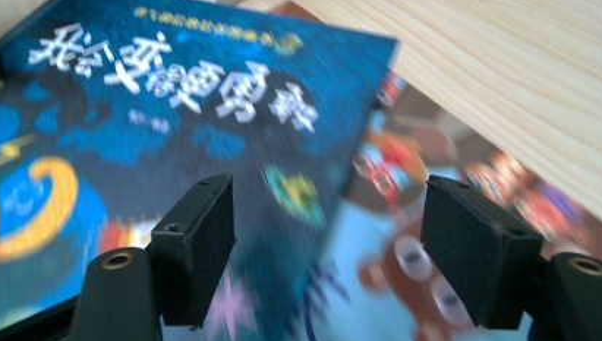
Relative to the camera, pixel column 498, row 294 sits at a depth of 6.6 cm.
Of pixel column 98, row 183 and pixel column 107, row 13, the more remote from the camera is pixel column 107, row 13.
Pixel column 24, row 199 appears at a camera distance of 12.8 cm.
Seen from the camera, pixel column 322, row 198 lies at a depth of 12.4 cm.
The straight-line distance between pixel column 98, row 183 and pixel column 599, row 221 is 19.5 cm.
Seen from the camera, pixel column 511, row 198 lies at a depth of 12.5 cm.
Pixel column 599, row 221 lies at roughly 11.9 cm from the camera.
